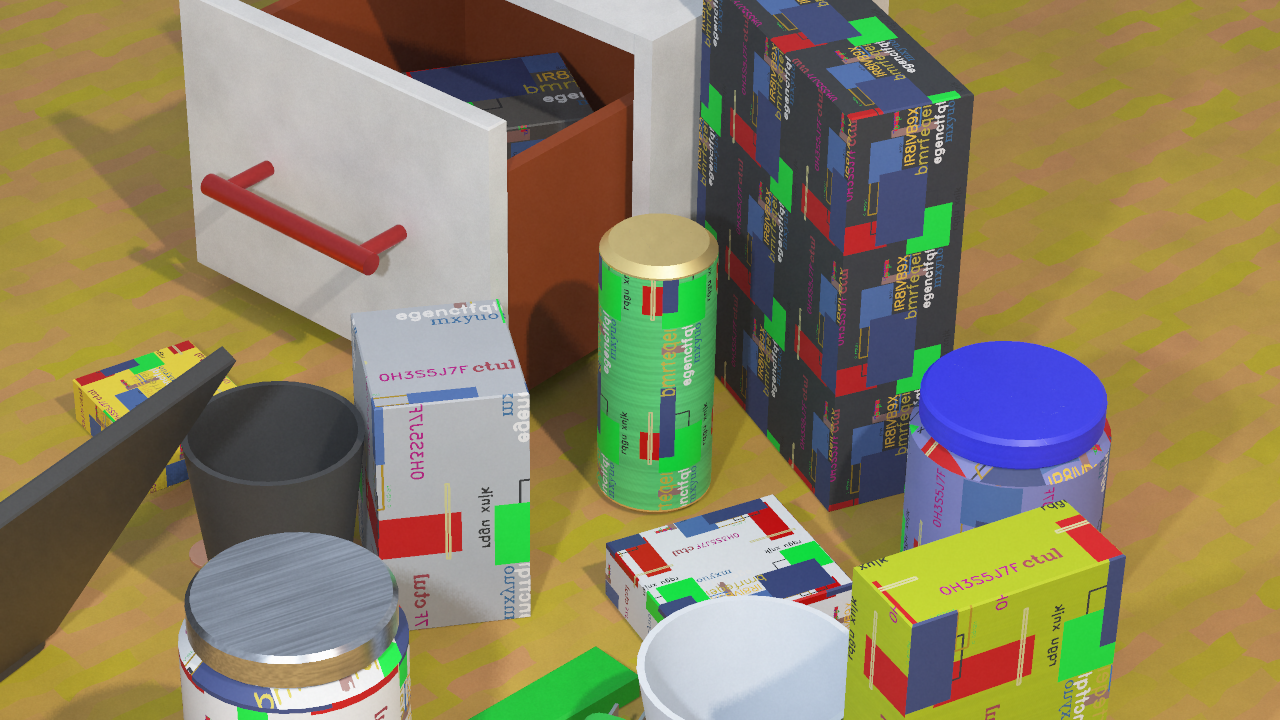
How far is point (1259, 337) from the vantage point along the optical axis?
1.63 m

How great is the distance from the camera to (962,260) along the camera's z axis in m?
1.69

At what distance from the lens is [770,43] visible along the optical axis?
1447mm

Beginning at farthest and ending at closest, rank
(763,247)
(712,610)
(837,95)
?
(763,247), (837,95), (712,610)

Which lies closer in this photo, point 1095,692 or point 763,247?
point 1095,692

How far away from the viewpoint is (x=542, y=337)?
5.098ft

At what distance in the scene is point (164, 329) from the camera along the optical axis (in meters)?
1.62

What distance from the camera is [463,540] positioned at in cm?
140.2

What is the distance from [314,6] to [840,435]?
14.31 inches

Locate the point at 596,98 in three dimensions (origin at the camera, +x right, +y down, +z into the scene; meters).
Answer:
(-0.022, -0.135, 1.685)

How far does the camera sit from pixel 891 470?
4.931ft

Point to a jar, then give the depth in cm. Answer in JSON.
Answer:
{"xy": [294, 634], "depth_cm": 117.4}

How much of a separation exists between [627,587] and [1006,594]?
28.6cm

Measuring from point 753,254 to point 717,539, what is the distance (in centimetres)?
15.4

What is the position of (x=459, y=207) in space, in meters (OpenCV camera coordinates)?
(-0.083, -0.070, 1.493)

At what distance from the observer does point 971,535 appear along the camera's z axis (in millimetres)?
1198

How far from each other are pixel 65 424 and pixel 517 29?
0.33 m

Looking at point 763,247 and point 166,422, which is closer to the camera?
point 166,422
